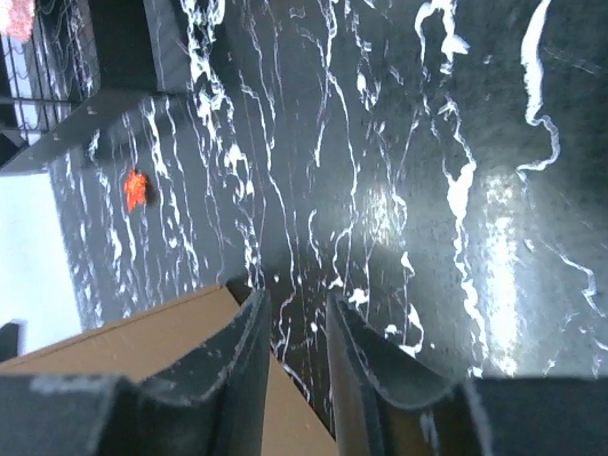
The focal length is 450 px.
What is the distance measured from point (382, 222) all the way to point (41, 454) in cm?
24.5

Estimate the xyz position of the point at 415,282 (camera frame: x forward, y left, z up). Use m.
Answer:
(0.257, -0.064, -0.032)

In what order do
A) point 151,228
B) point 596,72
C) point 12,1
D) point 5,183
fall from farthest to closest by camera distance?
1. point 5,183
2. point 12,1
3. point 151,228
4. point 596,72

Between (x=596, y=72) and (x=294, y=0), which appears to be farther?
(x=294, y=0)

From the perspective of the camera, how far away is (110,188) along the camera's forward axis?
0.56 metres

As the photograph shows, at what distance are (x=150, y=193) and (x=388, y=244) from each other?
1.008ft

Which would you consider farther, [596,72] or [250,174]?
[250,174]

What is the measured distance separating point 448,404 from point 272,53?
299mm

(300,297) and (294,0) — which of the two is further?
(300,297)

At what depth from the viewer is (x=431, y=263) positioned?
247 millimetres

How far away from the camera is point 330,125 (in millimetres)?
281

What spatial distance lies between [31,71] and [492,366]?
74.9 centimetres

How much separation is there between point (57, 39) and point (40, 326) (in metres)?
0.47

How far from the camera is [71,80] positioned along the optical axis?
57.8 centimetres

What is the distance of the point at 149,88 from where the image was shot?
15.14 inches

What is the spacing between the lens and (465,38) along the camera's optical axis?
0.691 feet

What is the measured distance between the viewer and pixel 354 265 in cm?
28.9

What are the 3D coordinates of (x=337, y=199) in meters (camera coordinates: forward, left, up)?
(0.288, -0.022, 0.018)

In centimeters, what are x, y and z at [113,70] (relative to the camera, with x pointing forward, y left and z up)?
(36.0, 15.2, 12.6)

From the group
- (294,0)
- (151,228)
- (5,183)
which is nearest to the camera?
(294,0)

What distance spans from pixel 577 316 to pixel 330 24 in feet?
0.66

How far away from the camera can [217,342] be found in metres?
0.10

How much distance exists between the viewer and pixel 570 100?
0.18 m
